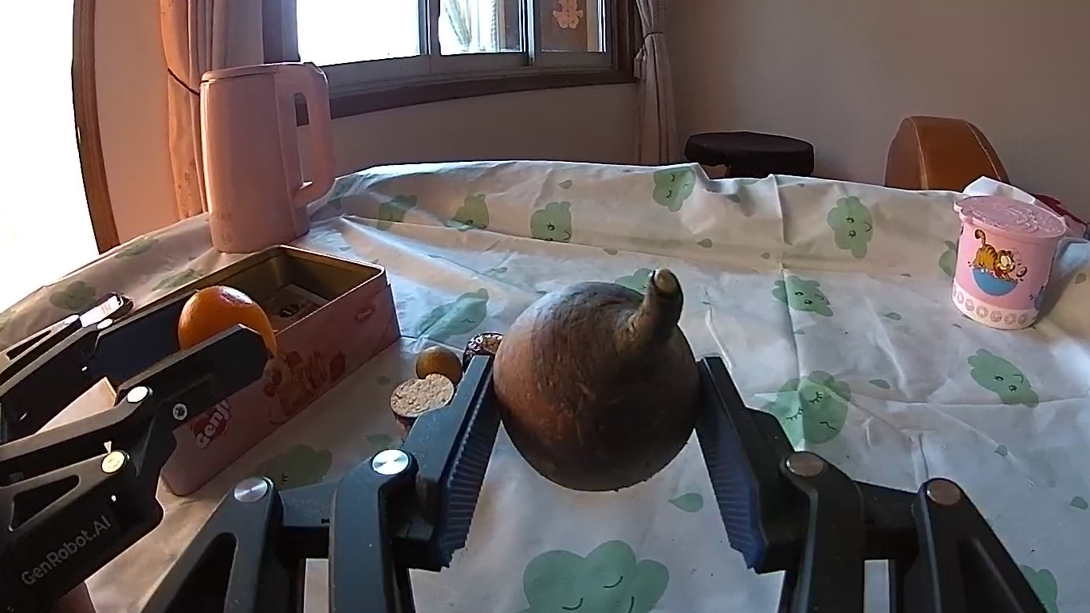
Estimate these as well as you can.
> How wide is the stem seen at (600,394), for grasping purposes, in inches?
1.7 in
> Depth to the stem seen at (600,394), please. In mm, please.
91 mm
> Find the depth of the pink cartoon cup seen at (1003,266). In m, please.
0.265 m
